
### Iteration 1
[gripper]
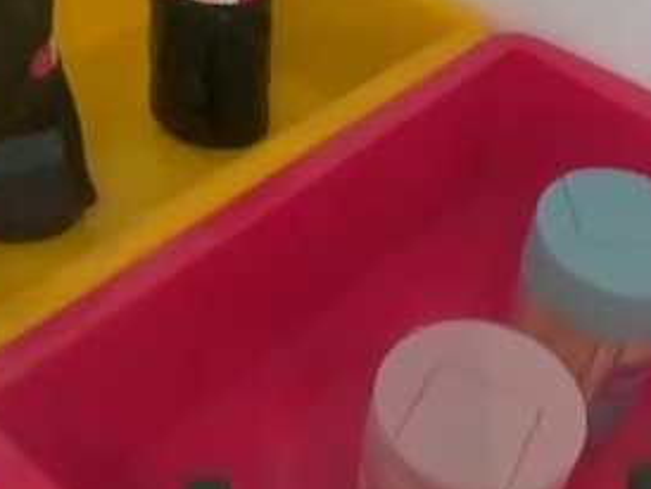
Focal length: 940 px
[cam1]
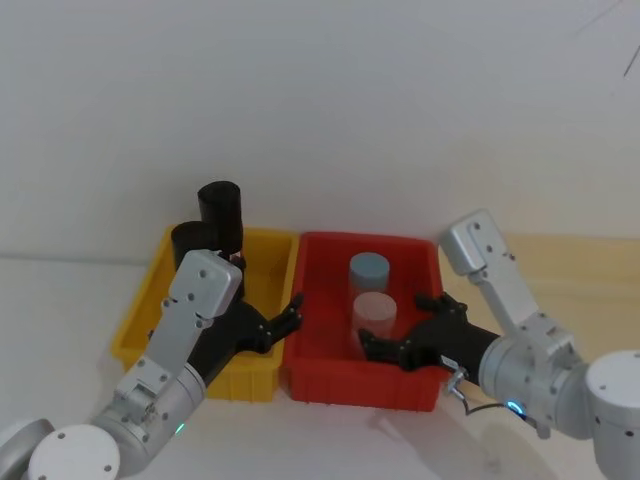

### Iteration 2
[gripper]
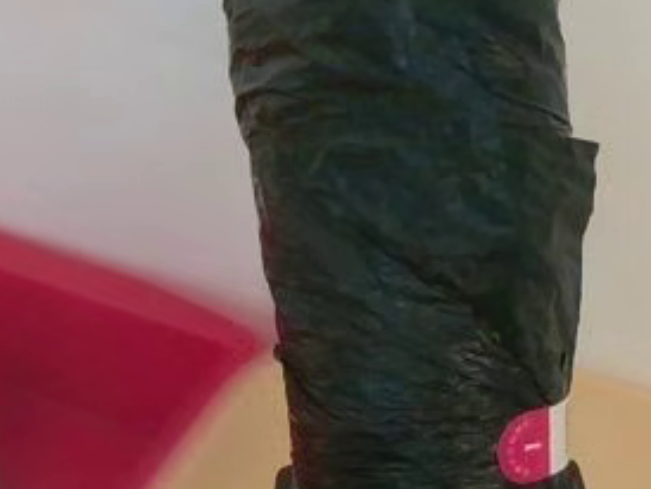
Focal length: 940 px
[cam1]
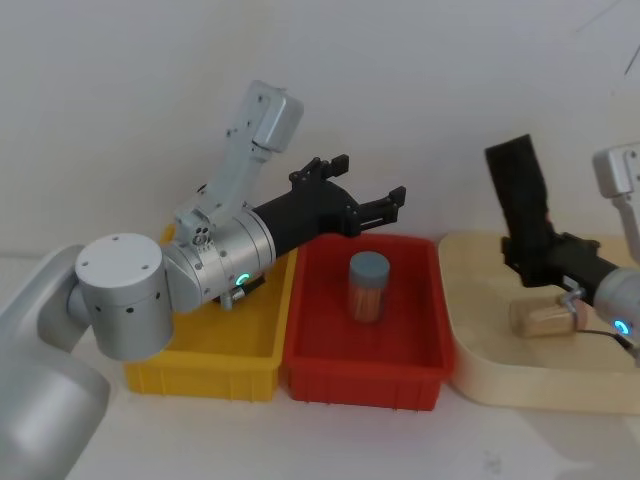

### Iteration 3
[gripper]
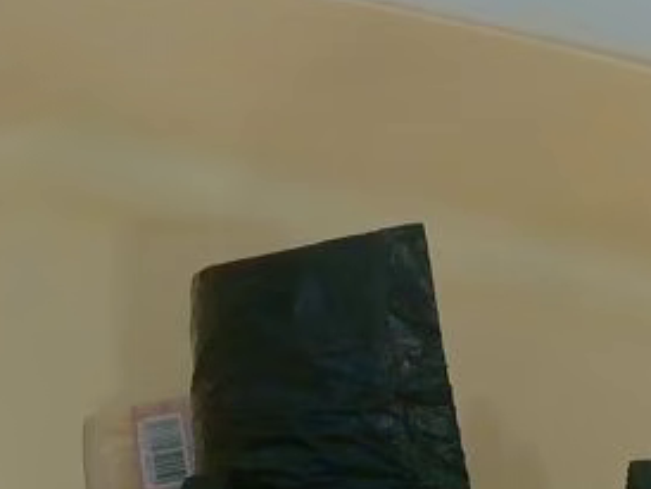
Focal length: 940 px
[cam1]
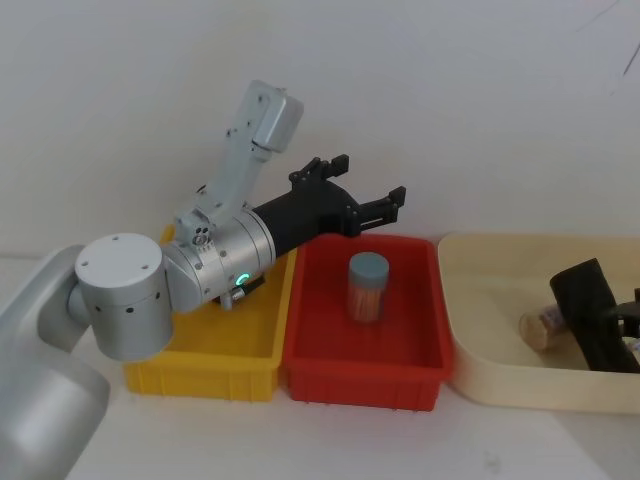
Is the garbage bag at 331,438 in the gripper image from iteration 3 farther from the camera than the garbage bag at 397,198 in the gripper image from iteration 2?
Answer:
yes
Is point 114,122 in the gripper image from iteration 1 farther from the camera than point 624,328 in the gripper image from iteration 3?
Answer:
yes
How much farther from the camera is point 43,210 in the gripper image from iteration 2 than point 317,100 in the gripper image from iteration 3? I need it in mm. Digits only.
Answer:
57
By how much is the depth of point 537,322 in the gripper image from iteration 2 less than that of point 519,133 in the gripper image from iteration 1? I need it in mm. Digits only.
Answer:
229
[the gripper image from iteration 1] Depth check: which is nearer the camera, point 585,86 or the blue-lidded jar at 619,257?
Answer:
blue-lidded jar at 619,257
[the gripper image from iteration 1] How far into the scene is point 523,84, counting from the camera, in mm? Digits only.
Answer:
334
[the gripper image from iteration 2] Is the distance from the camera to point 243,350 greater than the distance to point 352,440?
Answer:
yes
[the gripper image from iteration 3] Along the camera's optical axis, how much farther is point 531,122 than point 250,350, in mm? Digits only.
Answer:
95
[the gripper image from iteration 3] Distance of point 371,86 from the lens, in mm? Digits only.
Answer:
274
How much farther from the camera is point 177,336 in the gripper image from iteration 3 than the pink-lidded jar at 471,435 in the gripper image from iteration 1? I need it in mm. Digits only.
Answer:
79
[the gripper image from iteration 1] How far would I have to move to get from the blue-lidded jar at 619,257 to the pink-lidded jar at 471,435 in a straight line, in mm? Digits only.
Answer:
72
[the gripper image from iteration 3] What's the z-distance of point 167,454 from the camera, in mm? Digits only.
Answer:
215
